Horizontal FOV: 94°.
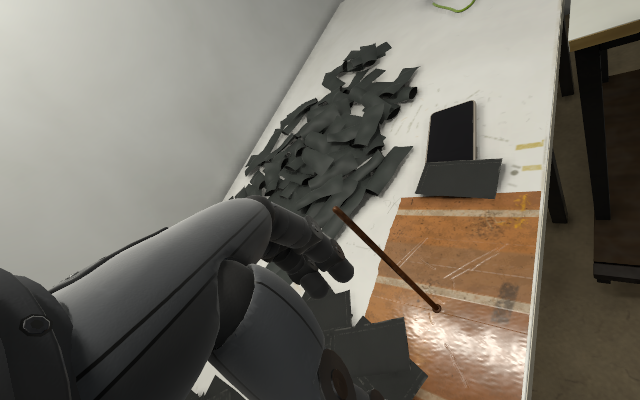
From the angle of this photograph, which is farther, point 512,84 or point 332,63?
point 332,63

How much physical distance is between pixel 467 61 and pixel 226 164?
2.339 ft

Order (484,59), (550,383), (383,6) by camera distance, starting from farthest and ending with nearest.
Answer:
(383,6)
(550,383)
(484,59)

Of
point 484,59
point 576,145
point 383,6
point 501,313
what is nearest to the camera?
point 501,313

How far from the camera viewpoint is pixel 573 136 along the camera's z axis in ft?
3.72

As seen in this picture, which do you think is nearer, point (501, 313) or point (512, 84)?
point (501, 313)

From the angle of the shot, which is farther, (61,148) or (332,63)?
(332,63)

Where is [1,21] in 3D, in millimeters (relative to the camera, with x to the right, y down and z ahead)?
(-652, -366, 610)

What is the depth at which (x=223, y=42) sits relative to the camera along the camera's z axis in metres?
0.95

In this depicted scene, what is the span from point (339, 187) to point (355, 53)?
533mm

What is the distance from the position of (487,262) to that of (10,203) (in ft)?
2.88

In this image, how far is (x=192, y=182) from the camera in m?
0.88

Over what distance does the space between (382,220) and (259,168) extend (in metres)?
0.52

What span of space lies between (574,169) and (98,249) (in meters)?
1.50

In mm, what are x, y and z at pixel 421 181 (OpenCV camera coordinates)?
(159, -29, 466)

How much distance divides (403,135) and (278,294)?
53.8 centimetres

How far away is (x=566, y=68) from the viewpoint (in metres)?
1.15

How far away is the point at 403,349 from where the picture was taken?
0.35 meters

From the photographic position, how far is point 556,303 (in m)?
0.89

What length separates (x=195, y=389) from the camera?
1.766 feet

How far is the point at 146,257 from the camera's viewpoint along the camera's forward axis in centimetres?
7.1

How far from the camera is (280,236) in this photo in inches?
5.91

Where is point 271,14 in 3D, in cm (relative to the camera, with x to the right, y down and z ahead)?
(-17.8, -67.9, 109.1)
